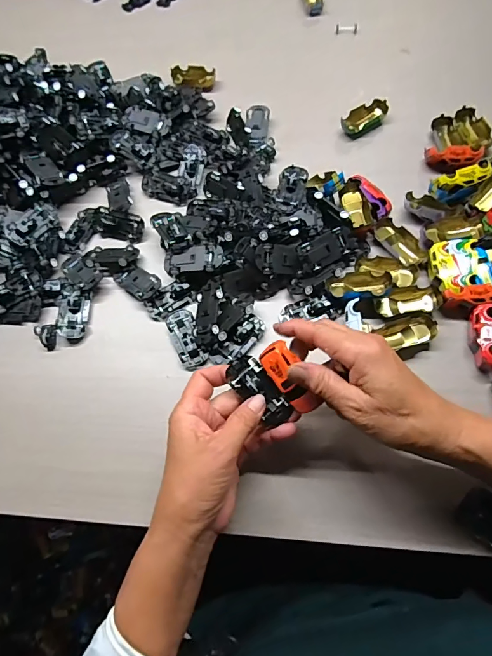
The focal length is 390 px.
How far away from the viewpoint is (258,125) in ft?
1.70

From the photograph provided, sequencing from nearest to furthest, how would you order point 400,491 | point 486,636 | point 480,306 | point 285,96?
point 486,636
point 400,491
point 480,306
point 285,96

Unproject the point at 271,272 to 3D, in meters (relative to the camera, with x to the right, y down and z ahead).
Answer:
(0.027, -0.058, 0.413)

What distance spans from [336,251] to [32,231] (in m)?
0.35

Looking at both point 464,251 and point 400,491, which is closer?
point 400,491

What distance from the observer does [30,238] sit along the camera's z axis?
454 mm

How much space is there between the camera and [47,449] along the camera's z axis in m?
0.39

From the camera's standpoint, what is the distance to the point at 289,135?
0.53 metres

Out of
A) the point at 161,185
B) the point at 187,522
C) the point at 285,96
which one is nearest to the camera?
the point at 187,522

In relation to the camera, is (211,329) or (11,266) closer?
(211,329)

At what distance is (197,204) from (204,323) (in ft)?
0.52

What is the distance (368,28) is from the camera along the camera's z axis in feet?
1.95

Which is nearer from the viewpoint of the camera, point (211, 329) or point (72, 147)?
point (211, 329)

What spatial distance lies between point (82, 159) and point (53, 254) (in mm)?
134

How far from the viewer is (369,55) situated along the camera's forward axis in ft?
1.89

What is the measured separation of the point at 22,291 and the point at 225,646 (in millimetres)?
388

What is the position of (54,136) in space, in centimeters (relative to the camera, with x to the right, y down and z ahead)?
(-23.1, -23.0, 47.9)

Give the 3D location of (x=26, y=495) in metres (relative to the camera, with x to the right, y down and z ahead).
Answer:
(-0.205, 0.157, 0.367)

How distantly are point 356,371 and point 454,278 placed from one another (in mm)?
189

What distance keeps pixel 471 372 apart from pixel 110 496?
0.36 metres

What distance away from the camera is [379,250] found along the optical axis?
0.45 m

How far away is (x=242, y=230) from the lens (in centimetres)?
42.1

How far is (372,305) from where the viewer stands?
403 mm
